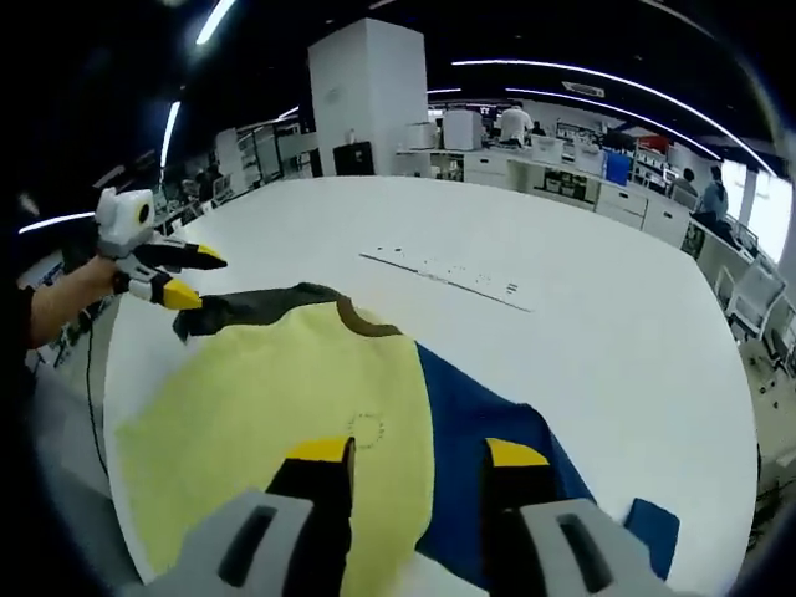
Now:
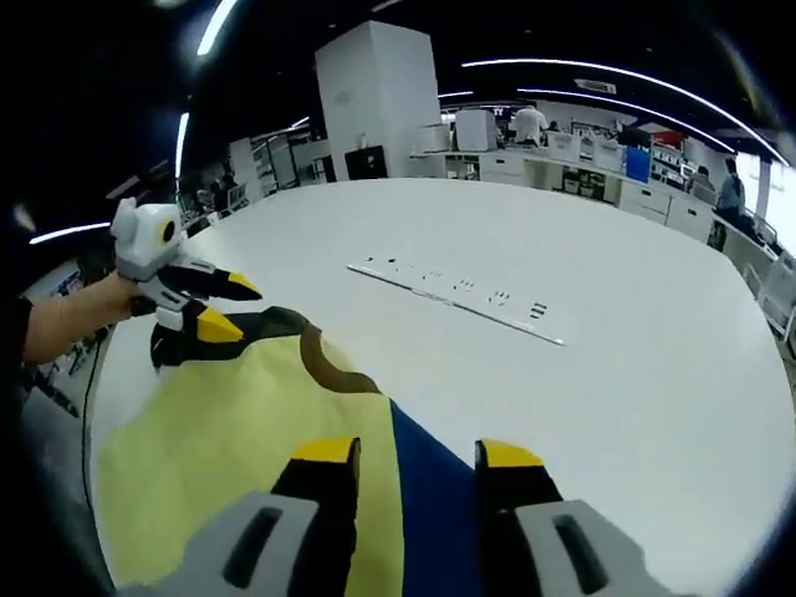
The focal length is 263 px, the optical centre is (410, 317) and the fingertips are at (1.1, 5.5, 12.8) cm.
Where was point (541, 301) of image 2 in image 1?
[514, 282]
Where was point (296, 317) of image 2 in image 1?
[325, 289]
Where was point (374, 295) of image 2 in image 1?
[387, 275]
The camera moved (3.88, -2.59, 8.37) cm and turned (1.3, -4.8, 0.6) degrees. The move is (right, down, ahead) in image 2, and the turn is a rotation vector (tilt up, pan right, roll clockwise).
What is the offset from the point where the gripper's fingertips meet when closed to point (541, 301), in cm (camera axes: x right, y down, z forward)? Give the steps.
Same point in image 1: (514, 282)
Lens distortion: too large to triangulate
Depth by eye ≈ 24.8 cm
Right of the camera ≈ 13.5 cm
Down from the camera ≈ -1.7 cm
From the fingertips = (right, down, depth) - fingertips = (13.5, -1.7, 24.8) - (1.1, 5.5, 12.8) = (12.4, -7.2, 12.0) cm
Is that point where the fingertips would close? no
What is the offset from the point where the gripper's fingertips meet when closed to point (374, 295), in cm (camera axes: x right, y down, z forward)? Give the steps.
Same point in image 1: (387, 275)
Lens distortion: small
With the camera's turn undone = (387, 275) rotated by (-1.3, 4.8, -0.6) degrees = (409, 281)
Parallax in x = 409 - 374 = 35 px
Pixels from centre = 409 - 410 = -1 px
Depth = (focal length * move right - pixels from centre * move ahead) / parallax = (263 * 3.88 - (-1) * 8.37) / 35 = (1020.44 - (-8.37)) / 35 = 1028.81 / 35 = 29.4 cm
Right of the camera = (x - centre x) * depth / focal length = (374 - 410) * 29.4 / 263 = -4.0 cm
Down from the camera = (y - centre y) * depth / focal length = (295 - 317) * 29.4 / 263 = -2.5 cm
From the fingertips = (right, down, depth) - fingertips = (-4.0, -2.5, 29.4) - (1.1, 5.5, 12.8) = (-5.1, -8.0, 16.6) cm
Is that point where the fingertips would close? no
